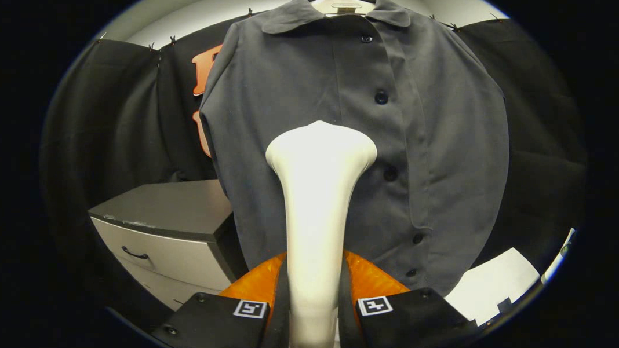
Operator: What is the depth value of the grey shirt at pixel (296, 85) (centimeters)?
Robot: Around 20.8 cm.
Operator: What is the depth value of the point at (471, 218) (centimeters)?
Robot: Around 20.6 cm.
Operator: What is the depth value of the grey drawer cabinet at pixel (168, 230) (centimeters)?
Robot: Around 22.2 cm.
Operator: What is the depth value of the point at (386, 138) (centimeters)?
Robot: Around 20.0 cm.
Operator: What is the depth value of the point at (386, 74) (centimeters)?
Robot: Around 18.6 cm.
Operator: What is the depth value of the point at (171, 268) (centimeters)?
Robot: Around 25.2 cm.
